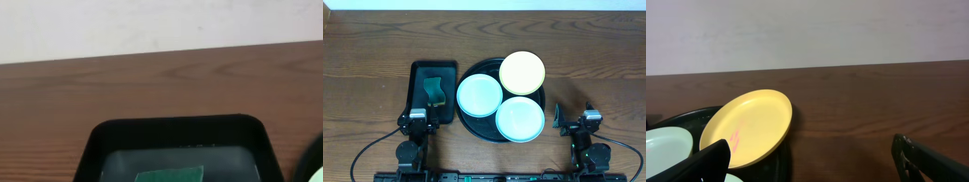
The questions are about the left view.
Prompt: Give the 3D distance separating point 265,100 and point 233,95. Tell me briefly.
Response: Between point 265,100 and point 233,95, the distance is 4.4cm.

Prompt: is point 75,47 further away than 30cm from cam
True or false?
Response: true

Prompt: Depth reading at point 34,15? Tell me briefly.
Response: The distance between the lens and point 34,15 is 58.9cm.

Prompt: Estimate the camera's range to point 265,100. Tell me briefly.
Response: The camera is separated from point 265,100 by 43.5cm.

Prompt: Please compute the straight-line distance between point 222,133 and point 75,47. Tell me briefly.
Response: The Euclidean distance from point 222,133 to point 75,47 measures 38.8cm.

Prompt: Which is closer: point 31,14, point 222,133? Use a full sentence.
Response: In this photo, of point 31,14 and point 222,133, the one closer to the camera is point 222,133.

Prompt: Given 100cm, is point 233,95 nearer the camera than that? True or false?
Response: true

